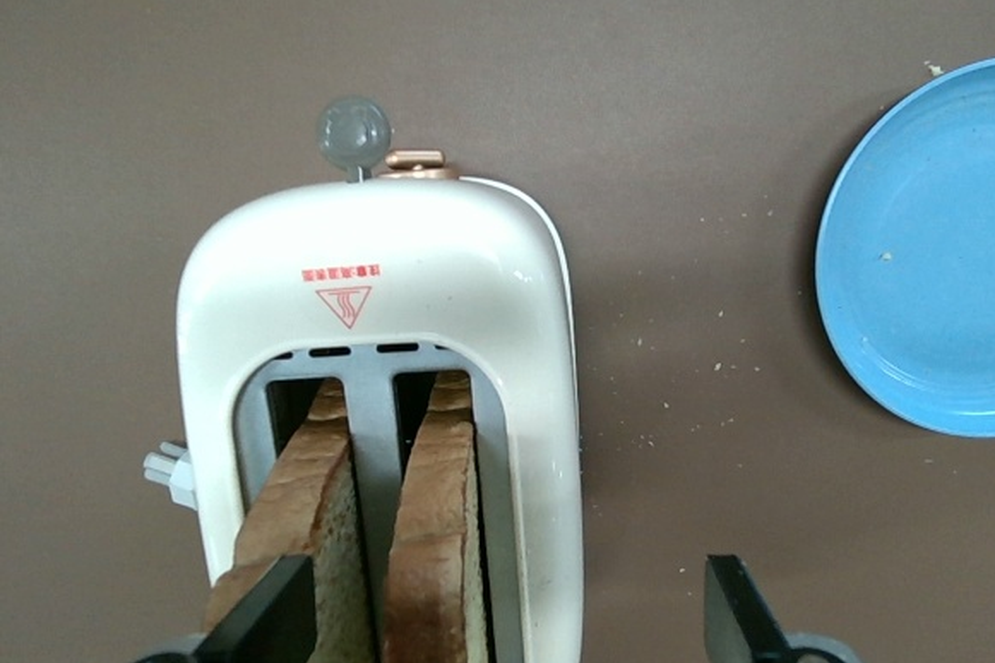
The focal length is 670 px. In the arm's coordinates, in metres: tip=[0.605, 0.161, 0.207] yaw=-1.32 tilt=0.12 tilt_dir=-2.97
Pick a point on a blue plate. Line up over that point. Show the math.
Blue plate: pixel (956, 261)
Where the gripper would land: (523, 476)
Error right in the image ≈ 0.230 m
Error up in the image ≈ 0.048 m
Image right, in the arm's axes = (cos(yaw), sin(yaw)) = (cos(-1.32), sin(-1.32)) = (0.248, -0.969)
Image up, in the arm's axes = (-sin(yaw), cos(yaw)) = (0.969, 0.248)
Move = error right * image right + error up * image up = 0.230 * (0.248, -0.969) + 0.048 * (0.969, 0.248) = (0.104, -0.211) m
New position = tip + move = (0.605, 0.161) + (0.104, -0.211) = (0.709, -0.050) m
Length of the move = sqrt(0.104^2 + (-0.211)^2) = 0.235 m
Lined up before the move (within 0.02 m)? 0.235 >= 0.02, so no
